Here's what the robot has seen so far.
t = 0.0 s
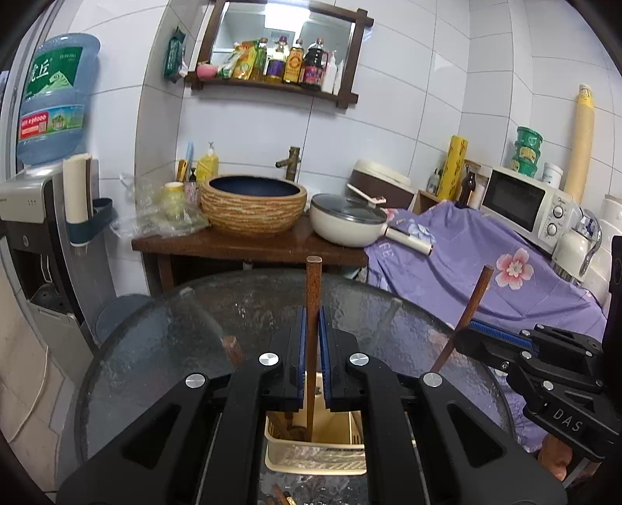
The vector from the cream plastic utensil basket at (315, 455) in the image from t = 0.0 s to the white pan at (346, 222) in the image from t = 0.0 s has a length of 0.67 metres.
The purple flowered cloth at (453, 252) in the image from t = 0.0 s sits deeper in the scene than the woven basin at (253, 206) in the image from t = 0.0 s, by 0.16 metres.
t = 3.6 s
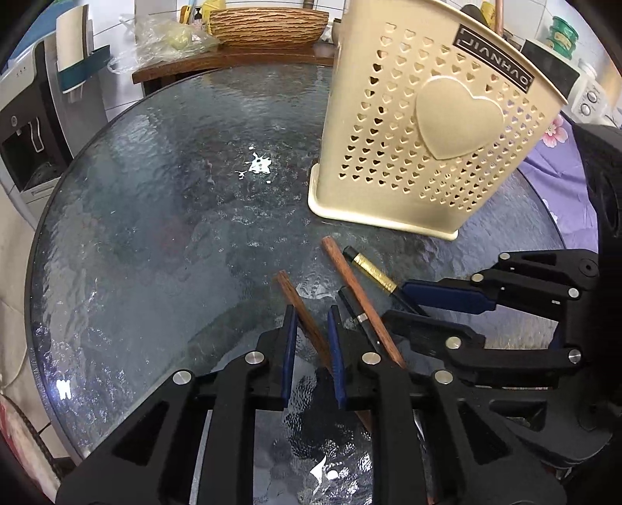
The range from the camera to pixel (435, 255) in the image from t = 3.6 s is 0.17 metres.
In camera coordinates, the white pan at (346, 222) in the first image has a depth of 0.75 metres.
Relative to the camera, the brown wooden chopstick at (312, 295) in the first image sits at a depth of 0.12 metres.
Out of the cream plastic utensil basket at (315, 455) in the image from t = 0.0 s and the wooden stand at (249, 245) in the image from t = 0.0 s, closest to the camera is the cream plastic utensil basket.
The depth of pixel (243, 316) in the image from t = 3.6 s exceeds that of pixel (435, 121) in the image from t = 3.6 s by 0.03 metres.
